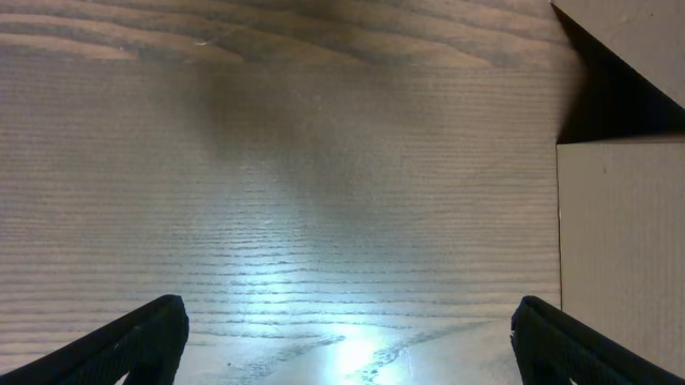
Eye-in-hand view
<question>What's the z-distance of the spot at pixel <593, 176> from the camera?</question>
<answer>That's 21.4cm.</answer>
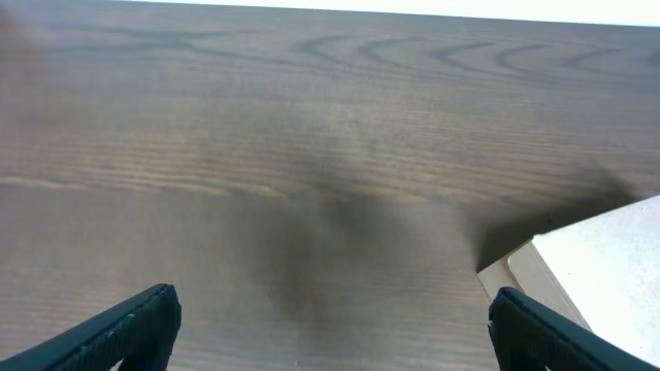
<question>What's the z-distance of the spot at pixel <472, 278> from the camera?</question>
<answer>That's 33.0cm.</answer>
